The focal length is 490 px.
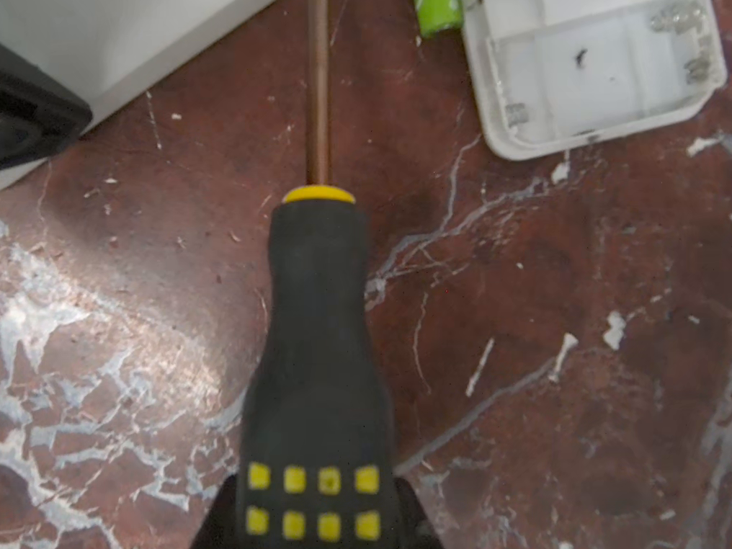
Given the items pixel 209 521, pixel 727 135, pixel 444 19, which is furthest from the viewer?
pixel 727 135

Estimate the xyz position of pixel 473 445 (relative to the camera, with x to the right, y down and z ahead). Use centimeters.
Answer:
(2.7, 4.1, 13.7)

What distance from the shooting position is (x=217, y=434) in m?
0.130

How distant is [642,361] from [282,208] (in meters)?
0.105

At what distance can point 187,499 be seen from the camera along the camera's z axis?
132 millimetres

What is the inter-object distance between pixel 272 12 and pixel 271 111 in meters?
0.024

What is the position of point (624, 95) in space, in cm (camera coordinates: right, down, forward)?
(6.3, -4.2, 12.4)

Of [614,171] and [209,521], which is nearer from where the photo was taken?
[209,521]

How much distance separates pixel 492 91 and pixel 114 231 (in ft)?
0.334

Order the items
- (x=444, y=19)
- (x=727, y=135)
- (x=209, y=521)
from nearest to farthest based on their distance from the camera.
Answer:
1. (x=209, y=521)
2. (x=444, y=19)
3. (x=727, y=135)

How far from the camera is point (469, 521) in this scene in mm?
139

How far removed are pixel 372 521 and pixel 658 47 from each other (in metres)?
0.119

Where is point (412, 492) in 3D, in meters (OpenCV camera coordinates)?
(0.007, 0.031, 0.081)

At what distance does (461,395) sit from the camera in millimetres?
136

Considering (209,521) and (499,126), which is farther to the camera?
(499,126)

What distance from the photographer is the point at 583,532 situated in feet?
0.468

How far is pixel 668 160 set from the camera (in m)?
0.134

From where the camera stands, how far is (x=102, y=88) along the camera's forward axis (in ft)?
0.340

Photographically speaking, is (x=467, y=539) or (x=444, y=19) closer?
(x=444, y=19)

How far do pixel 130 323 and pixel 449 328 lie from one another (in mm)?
84

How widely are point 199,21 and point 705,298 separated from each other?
5.64 inches

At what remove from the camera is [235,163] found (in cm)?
12.3

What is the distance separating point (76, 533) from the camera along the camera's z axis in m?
0.130
